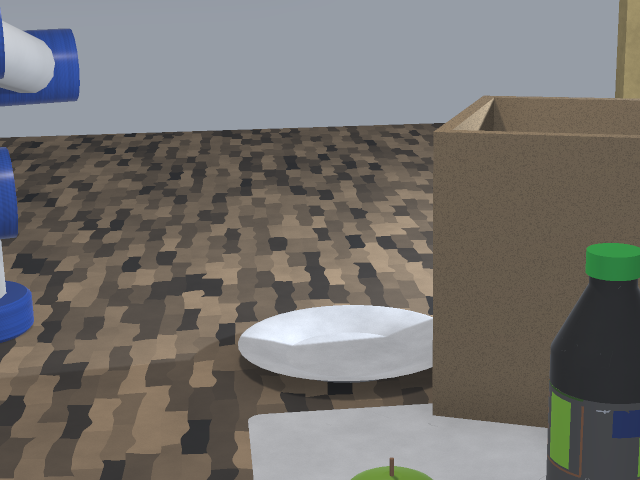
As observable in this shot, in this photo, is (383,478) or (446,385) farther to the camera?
(446,385)

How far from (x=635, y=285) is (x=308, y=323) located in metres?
0.480

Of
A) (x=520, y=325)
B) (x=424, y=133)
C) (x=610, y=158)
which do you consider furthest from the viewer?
(x=424, y=133)

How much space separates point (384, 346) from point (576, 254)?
0.255 m

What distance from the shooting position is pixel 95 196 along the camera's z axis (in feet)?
5.423

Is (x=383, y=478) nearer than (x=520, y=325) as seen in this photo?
Yes

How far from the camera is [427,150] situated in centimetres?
195.7

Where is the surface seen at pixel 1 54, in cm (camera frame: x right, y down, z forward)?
(-27.8, -16.2, 97.2)

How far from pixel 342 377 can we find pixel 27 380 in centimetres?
27.1

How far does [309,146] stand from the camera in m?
2.024

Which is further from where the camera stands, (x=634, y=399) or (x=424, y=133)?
(x=424, y=133)

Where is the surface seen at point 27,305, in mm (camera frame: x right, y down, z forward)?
(-279, 62, 1062)

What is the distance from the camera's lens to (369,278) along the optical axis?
1.214m

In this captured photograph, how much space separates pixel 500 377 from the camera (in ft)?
2.729

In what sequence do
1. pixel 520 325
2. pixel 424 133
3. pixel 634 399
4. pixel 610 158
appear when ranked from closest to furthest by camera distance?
pixel 634 399
pixel 610 158
pixel 520 325
pixel 424 133

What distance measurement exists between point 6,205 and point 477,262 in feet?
1.488

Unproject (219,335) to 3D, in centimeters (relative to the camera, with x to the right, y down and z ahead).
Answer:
(-9.4, 9.0, 104.7)

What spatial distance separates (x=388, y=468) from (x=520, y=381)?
0.234m

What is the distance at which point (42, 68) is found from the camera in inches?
48.30

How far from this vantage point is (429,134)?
83.50 inches

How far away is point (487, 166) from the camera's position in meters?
0.795

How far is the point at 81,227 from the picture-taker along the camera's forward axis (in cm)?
146.9

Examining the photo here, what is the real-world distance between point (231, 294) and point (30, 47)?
1.099 feet
